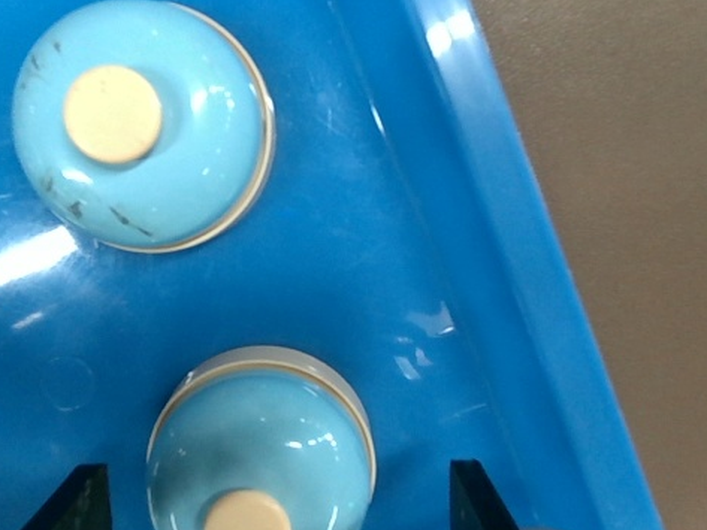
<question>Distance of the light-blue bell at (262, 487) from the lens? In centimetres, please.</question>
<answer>13.2 centimetres.</answer>
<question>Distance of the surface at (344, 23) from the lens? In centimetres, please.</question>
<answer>15.6 centimetres.</answer>
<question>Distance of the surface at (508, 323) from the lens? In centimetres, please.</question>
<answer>15.0 centimetres.</answer>
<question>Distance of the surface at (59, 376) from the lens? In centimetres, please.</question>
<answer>16.3 centimetres.</answer>
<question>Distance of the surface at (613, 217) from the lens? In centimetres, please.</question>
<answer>17.2 centimetres.</answer>
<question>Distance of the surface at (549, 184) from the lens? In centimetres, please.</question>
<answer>16.9 centimetres.</answer>
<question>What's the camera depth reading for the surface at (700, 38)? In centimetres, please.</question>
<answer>16.8 centimetres.</answer>
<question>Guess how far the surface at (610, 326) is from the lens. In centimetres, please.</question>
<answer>17.6 centimetres.</answer>
